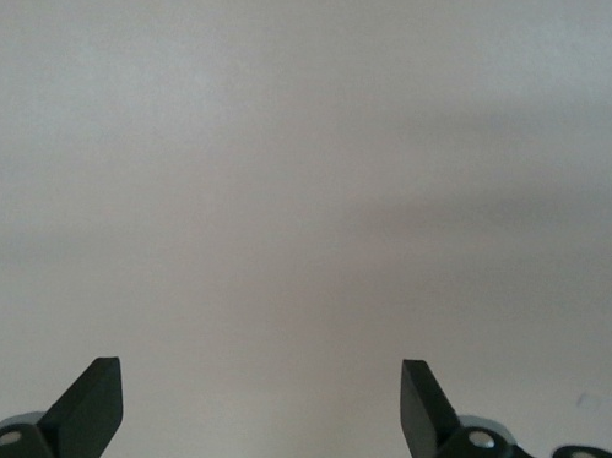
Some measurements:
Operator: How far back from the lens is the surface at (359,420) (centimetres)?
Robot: 59.6 cm
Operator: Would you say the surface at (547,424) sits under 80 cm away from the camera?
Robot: Yes
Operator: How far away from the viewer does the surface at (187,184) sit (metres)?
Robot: 0.520 m
